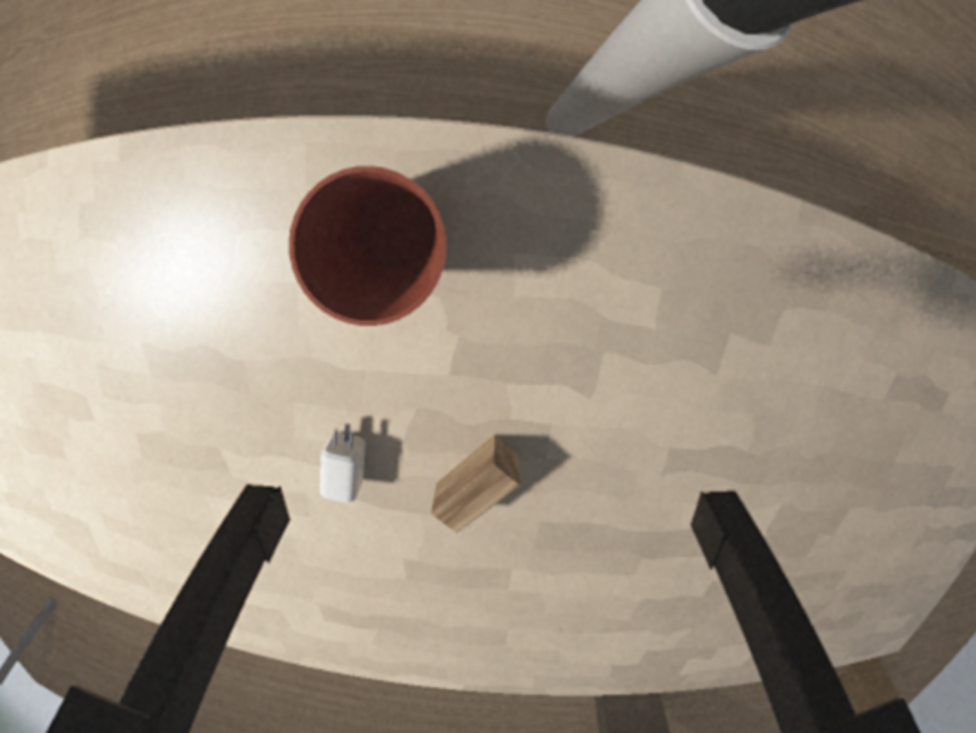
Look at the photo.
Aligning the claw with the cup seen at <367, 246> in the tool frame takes 8.6 cm left and 2.9 cm up.
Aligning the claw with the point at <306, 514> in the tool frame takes 17.1 cm left and 20.8 cm down.
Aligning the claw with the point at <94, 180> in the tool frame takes 33.5 cm left and 11.3 cm up.
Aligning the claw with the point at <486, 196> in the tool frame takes 0.5 cm left and 6.0 cm up.
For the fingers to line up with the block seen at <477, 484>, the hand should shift 1.1 cm left.
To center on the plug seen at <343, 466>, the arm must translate left.
